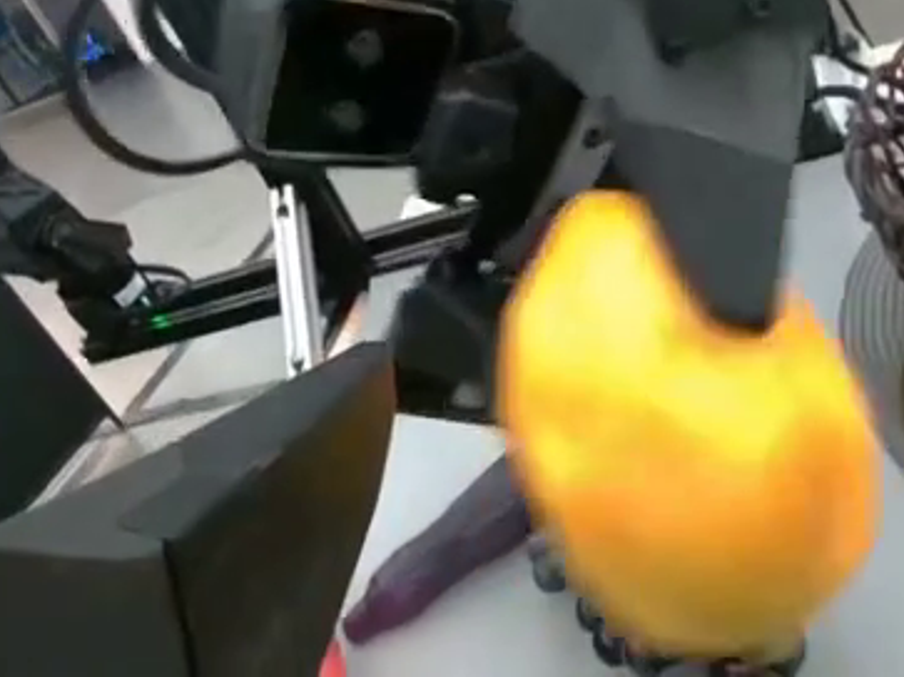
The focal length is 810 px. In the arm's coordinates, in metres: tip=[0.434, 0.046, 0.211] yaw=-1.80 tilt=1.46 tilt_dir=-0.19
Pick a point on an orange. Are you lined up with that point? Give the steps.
Orange: pixel (691, 431)
Where the gripper would land, going straight down: (665, 413)
Offset right in the picture ≈ 0.002 m
Offset up in the picture ≈ -0.001 m
Picture right, in the arm's axes = (cos(yaw), sin(yaw)) = (cos(-1.80), sin(-1.80)) = (-0.227, -0.974)
Picture up, in the arm's axes = (-sin(yaw), cos(yaw)) = (0.974, -0.227)
Move = offset right × picture right + offset up × picture up = 0.002 × (-0.227, -0.974) + (-0.001) × (0.974, -0.227) = (-0.001, -0.002) m
New position = tip + move = (0.434, 0.046) + (-0.001, -0.002) = (0.433, 0.044) m
Distance to move = √((-0.001)² + (-0.002)²) = 0.002 m
Lined up (within 0.02 m)? 0.002 < 0.02, so yes
